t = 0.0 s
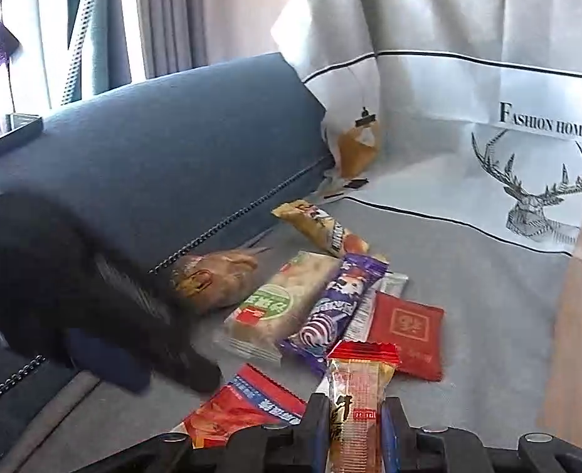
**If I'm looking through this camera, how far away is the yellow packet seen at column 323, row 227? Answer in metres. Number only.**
0.443

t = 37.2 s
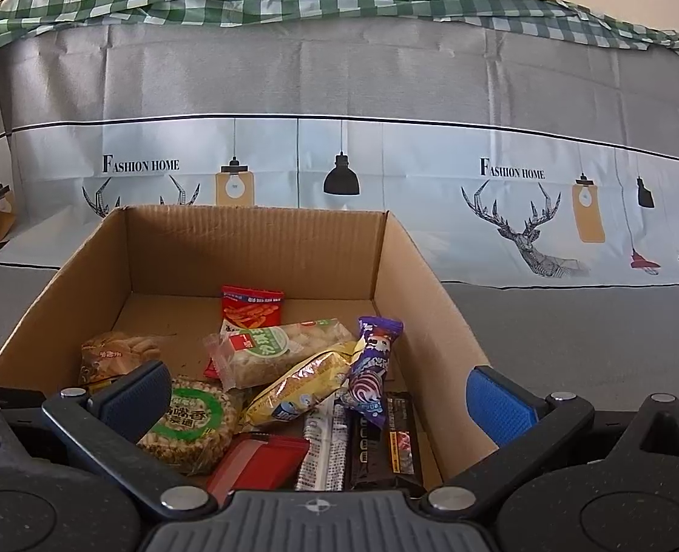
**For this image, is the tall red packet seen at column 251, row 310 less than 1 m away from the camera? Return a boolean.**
true

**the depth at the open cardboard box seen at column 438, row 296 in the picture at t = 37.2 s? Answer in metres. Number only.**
0.320

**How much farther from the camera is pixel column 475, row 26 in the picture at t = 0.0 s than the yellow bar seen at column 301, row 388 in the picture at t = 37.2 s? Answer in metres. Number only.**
0.261

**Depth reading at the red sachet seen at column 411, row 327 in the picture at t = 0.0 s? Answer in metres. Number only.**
0.327

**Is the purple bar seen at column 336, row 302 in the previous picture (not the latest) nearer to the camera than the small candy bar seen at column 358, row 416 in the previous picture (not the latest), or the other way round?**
small candy bar

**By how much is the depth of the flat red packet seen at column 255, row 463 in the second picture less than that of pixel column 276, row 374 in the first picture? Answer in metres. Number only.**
0.043

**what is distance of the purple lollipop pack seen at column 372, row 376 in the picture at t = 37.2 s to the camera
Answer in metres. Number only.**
0.327

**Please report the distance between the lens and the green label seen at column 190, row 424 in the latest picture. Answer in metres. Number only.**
0.283

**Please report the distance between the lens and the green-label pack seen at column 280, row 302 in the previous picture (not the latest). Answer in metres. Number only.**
0.347

